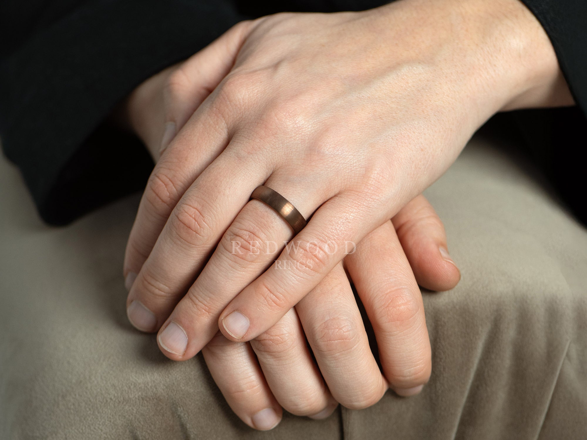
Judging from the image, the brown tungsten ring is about 2.0cm long.
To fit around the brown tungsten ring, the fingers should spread 0.5cm.
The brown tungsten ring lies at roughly 19.2cm from the camera.
